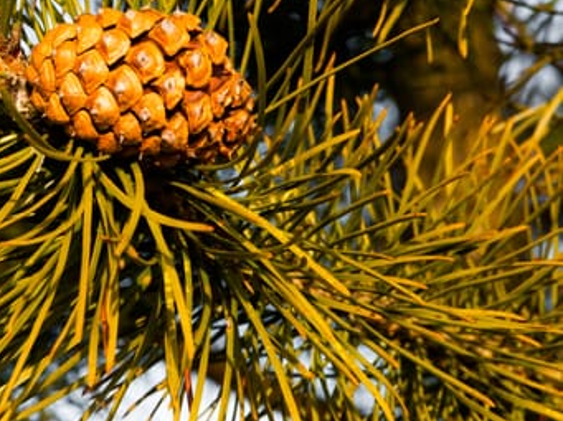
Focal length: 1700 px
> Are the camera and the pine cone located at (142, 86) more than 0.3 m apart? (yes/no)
Yes
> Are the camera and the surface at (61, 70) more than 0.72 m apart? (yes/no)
No
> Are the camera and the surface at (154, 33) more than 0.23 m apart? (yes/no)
Yes
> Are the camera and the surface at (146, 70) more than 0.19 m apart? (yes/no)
Yes
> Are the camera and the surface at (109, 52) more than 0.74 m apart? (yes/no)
No
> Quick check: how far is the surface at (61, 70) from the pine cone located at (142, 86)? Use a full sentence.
The real-world distance between the surface at (61, 70) and the pine cone located at (142, 86) is approximately 2.1 cm.
